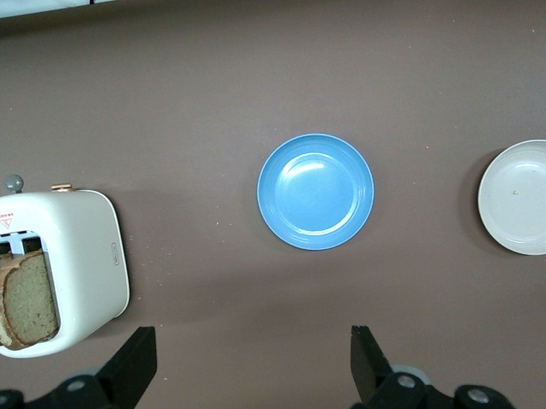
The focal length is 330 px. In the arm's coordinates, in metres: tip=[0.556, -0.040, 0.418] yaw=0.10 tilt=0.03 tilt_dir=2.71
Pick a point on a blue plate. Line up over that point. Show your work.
Blue plate: pixel (316, 182)
Where the gripper would land: (276, 226)
Error right in the image ~ 0.070 m
Error up in the image ~ 0.075 m
Image right, in the arm's axes = (cos(yaw), sin(yaw)) = (cos(0.10), sin(0.10)) = (0.995, 0.100)
Image up, in the arm's axes = (-sin(yaw), cos(yaw)) = (-0.100, 0.995)
Move = error right * image right + error up * image up = 0.070 * (0.995, 0.100) + 0.075 * (-0.100, 0.995) = (0.062, 0.082) m
New position = tip + move = (0.556, -0.040) + (0.062, 0.082) = (0.618, 0.042) m
Distance to move = sqrt(0.062**2 + 0.082**2) = 0.103 m
Lined up before moving (within 0.02 m)? 0.103 >= 0.02, so no
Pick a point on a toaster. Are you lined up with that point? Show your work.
Toaster: pixel (69, 221)
Where the gripper would land: (276, 226)
Error right in the image ~ -0.286 m
Error up in the image ~ 0.026 m
Image right, in the arm's axes = (cos(yaw), sin(yaw)) = (cos(0.10), sin(0.10)) = (0.995, 0.100)
Image up, in the arm's axes = (-sin(yaw), cos(yaw)) = (-0.100, 0.995)
Move = error right * image right + error up * image up = -0.286 * (0.995, 0.100) + 0.026 * (-0.100, 0.995) = (-0.287, -0.003) m
New position = tip + move = (0.556, -0.040) + (-0.287, -0.003) = (0.269, -0.043) m
Distance to move = sqrt((-0.287)**2 + (-0.003)**2) = 0.287 m
Lined up (within 0.02 m)? 0.287 >= 0.02, so no
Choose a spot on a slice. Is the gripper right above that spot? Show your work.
Slice: pixel (29, 321)
Where the gripper would land: (276, 226)
Error right in the image ~ -0.297 m
Error up in the image ~ -0.089 m
Image right, in the arm's axes = (cos(yaw), sin(yaw)) = (cos(0.10), sin(0.10)) = (0.995, 0.100)
Image up, in the arm's axes = (-sin(yaw), cos(yaw)) = (-0.100, 0.995)
Move = error right * image right + error up * image up = -0.297 * (0.995, 0.100) + (-0.089) * (-0.100, 0.995) = (-0.287, -0.118) m
New position = tip + move = (0.556, -0.040) + (-0.287, -0.118) = (0.269, -0.158) m
Distance to move = sqrt((-0.287)**2 + (-0.118)**2) = 0.310 m
Lined up (within 0.02 m)? 0.310 >= 0.02, so no
